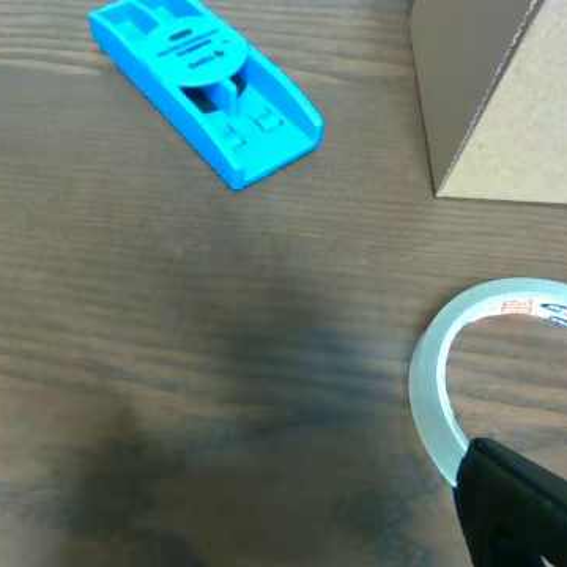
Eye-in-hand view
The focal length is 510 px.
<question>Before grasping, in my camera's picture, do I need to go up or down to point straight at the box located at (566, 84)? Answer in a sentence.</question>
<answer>To line up on the box, the camera view shows the gripper should go up.</answer>
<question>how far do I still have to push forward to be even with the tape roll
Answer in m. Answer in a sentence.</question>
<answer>Along where the gripper points, the separation between its tips and the tape roll is 0.103 m.</answer>
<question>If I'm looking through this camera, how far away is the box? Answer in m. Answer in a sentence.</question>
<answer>Along the camera's viewing axis, the box is 0.173 m out.</answer>
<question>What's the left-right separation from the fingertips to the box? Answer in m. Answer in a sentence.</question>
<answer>The TCP must translate sideways to align with the box, by 0.120 m to the right.</answer>
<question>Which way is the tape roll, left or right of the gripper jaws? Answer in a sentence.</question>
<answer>Measured against the claw, the tape roll lies right.</answer>
